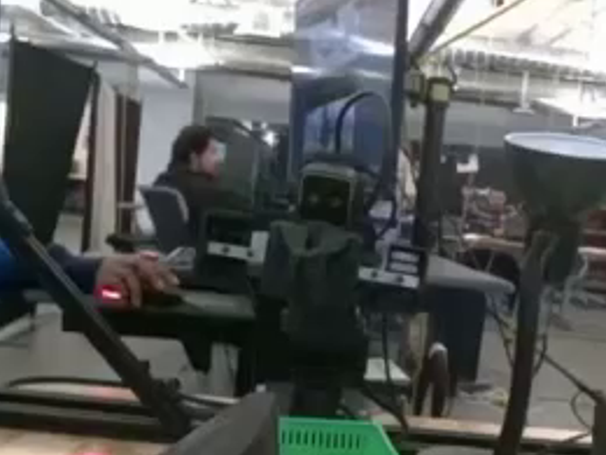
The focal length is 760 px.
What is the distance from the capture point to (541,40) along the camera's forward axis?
14.951 ft

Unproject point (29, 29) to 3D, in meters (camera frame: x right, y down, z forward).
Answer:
(-1.656, -1.200, 4.866)

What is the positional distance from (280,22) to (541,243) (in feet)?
14.195

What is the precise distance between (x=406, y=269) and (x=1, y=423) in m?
0.438

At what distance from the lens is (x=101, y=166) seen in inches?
196.76

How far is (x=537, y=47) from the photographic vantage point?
14.968ft

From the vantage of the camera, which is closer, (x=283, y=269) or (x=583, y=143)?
(x=283, y=269)

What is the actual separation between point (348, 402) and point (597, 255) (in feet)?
13.854

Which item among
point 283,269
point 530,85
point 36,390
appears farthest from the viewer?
point 530,85

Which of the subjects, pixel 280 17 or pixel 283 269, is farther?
pixel 280 17

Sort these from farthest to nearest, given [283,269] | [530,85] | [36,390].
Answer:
[530,85]
[36,390]
[283,269]

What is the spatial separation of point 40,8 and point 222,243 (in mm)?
4677

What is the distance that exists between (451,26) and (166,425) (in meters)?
4.219

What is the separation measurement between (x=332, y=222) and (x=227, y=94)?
437.5 centimetres

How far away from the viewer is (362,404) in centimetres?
81.0

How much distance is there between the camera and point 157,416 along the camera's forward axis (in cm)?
76.0

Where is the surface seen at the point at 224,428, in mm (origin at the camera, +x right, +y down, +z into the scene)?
(-9, 24, 91)

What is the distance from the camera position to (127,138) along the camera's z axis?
497.9 centimetres

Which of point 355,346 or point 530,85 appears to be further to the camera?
point 530,85

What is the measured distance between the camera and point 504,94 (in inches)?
180.82

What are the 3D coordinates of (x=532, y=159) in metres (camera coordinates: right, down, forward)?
(0.225, -0.066, 0.729)

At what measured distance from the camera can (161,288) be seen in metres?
1.179

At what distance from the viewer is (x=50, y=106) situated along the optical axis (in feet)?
13.421
